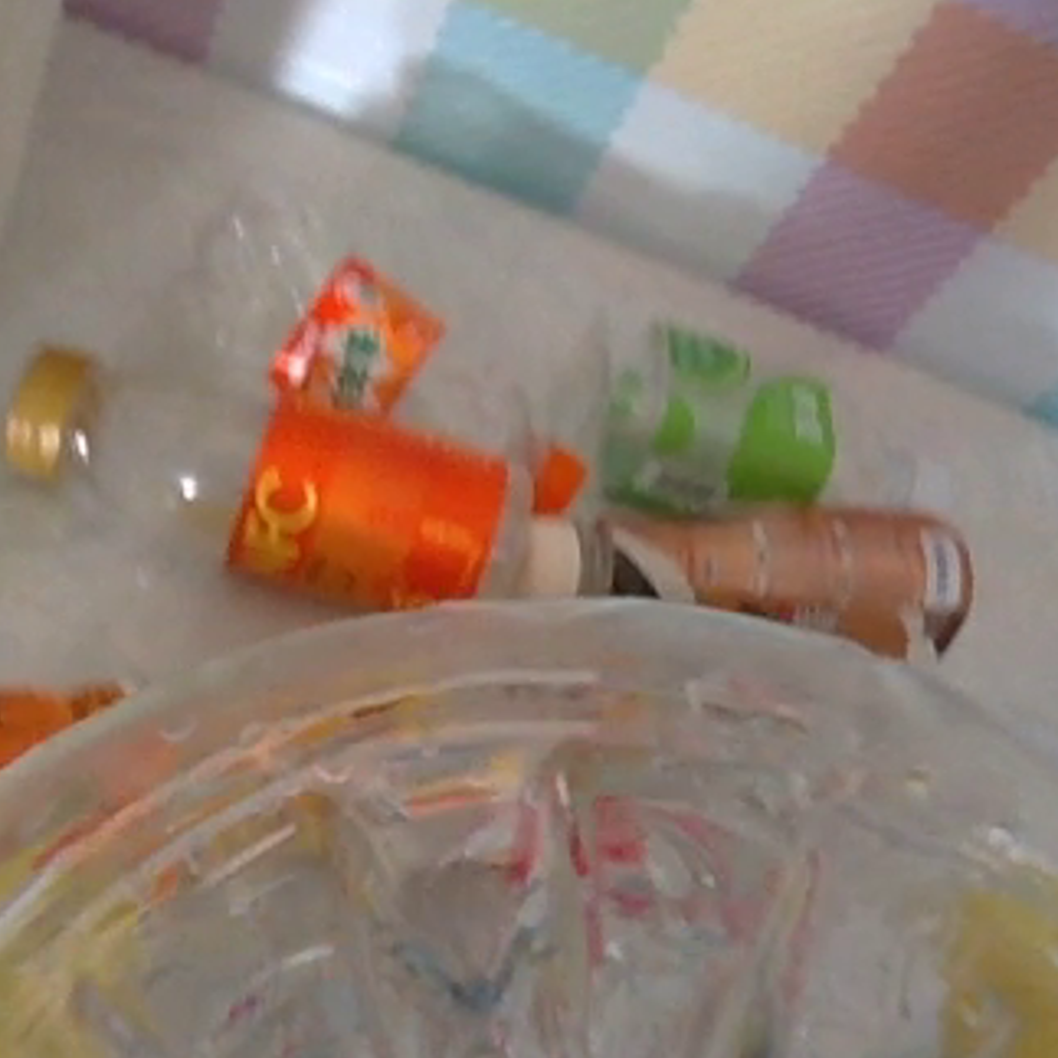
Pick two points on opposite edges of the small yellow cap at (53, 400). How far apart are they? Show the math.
Physical size ≈ 3.9 cm
Opposite edges: (16, 466), (81, 352)
Size in the image = sqrt((81 - 16)^2 + (466 - 352)^2) = 131 px
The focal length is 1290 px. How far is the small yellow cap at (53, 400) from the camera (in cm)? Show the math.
Depth = focal length * physical size / size in the image = 1290 * 3.9 / 131 = 38.4 cm
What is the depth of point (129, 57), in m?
0.54
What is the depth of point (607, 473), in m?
0.48
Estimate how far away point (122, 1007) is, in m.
0.07
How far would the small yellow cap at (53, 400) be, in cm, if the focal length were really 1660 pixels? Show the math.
Depth = focal length * physical size / size in the image = 1660 * 3.9 / 131 = 49.4 cm
